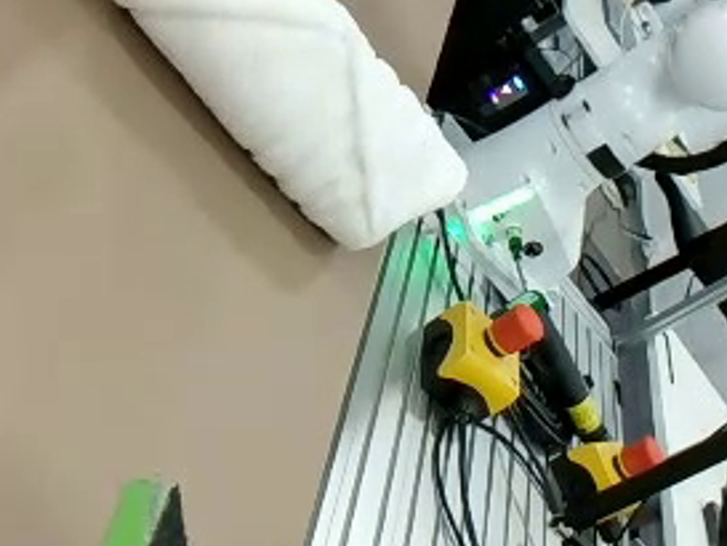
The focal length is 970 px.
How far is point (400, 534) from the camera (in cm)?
68.5
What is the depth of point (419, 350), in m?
0.852
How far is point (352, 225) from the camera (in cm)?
49.3
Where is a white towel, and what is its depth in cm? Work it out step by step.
Pixel: (270, 54)
Edge pixels: (218, 118), (344, 11)
Span in pixels = sqrt((344 - 218)**2 + (118 - 11)**2) = 165 px
Real span ~ 8.4 cm
Depth = focal length * real span / span in pixels = 970 * 8.4 / 165 = 49.4 cm
